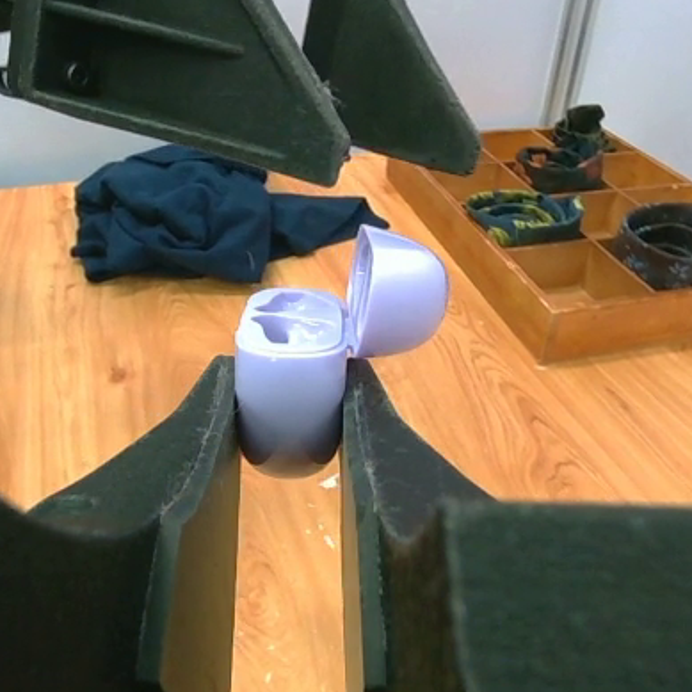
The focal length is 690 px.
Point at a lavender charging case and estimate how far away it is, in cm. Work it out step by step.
Position in the image: (297, 333)
Endpoints: (240, 440), (404, 239)
Span in pixels = sqrt((404 - 240)^2 + (440 - 239)^2) = 259 px
True span: about 4.6 cm
Depth = focal length * true span / span in pixels = 690 * 4.6 / 259 = 12.3 cm
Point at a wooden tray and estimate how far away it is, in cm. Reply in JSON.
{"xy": [602, 319], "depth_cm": 50.3}
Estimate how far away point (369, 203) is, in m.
0.703
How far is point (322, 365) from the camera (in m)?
0.117
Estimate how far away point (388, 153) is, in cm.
24.5
